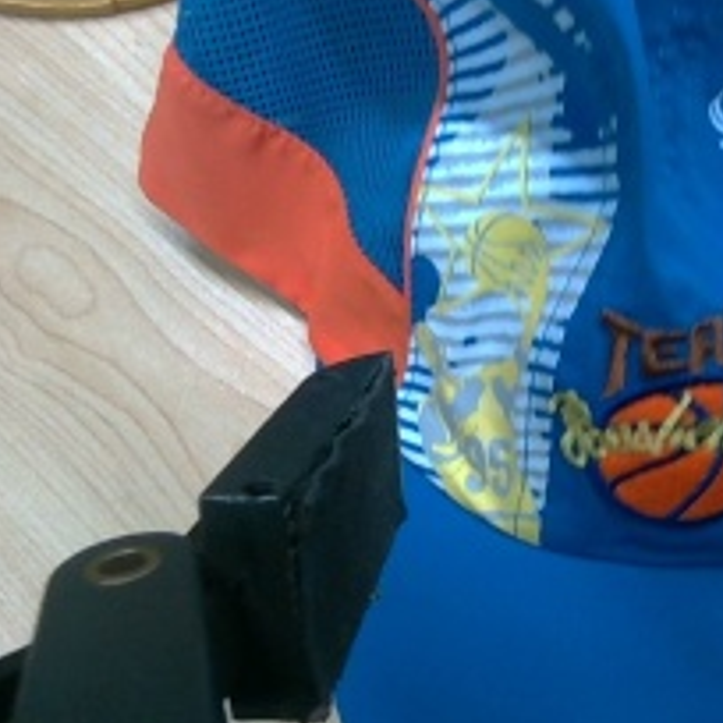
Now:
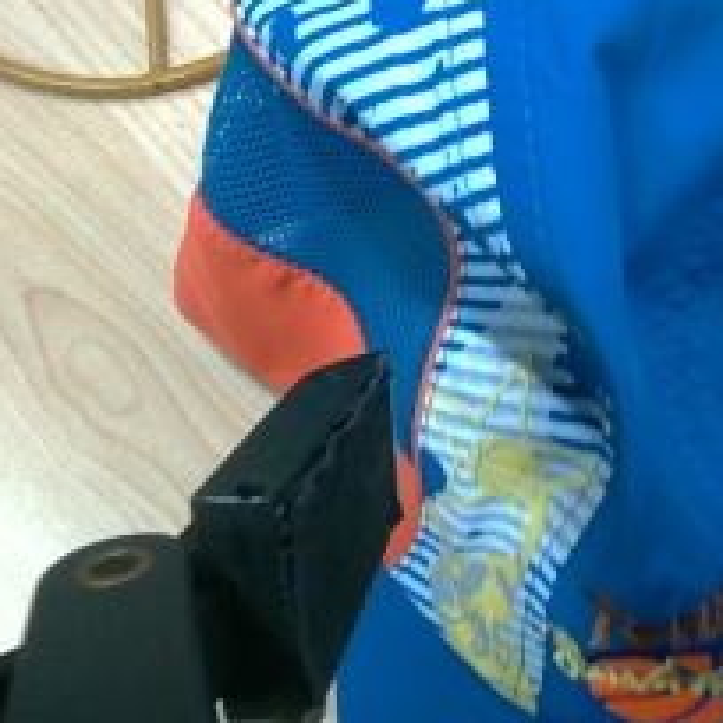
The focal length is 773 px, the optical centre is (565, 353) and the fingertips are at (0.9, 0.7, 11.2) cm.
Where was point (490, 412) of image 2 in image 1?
[488, 186]
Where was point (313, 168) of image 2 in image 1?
out of view
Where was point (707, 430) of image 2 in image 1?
[699, 196]
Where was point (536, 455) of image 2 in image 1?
[536, 224]
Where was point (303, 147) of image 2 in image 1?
out of view
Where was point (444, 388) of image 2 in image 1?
[438, 179]
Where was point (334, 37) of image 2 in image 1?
out of view
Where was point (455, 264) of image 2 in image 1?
[444, 64]
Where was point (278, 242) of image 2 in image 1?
[254, 97]
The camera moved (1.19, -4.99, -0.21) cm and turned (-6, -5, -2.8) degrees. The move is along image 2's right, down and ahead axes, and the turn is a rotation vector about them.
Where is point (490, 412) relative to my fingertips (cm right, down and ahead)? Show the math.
Same point in image 1: (488, 186)
Lens distortion: small
With the camera's turn undone = (488, 186) rotated by (6, 5, 2.8) degrees = (565, 98)
Parallax in y = 98 - 412 = -314 px
Pixels from centre = 98 - 353 = -255 px
Depth = (focal length * move down - pixels from centre * move ahead) / parallax = (773 * (-4.99) - (-255) * (-0.21)) / (-314) = (-3857.27 - 53.55) / (-314) = -3910.82 / (-314) = 12.5 cm
Right of the camera = (x - centre x) * depth / focal length = (490 - 565) * 12.5 / 773 = -1.2 cm
Down from the camera = (y - centre y) * depth / focal length = (412 - 353) * 12.5 / 773 = 1.0 cm
From the fingertips = (right, down, depth) - fingertips = (-1.2, 1.0, 12.5) - (0.9, 0.7, 11.2) = (-2.1, 0.3, 1.3) cm
Would the fingertips close on that exact spot? maybe
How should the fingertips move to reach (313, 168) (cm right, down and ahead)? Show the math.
Same point in image 1: out of view, so can't triangulate
Estimated depth ≈ 14.5 cm
Right of the camera = (x - centre x) * depth / focal length = (313 - 565) * 14.5 / 773 = -4.7 cm
Down from the camera = (y - centre y) * depth / focal length = (168 - 353) * 14.5 / 773 = -3.5 cm
From the fingertips = (right, down, depth) - fingertips = (-4.7, -3.5, 14.5) - (0.9, 0.7, 11.2) = (-5.6, -4.2, 3.3) cm
Would the fingertips close on that exact spot? no
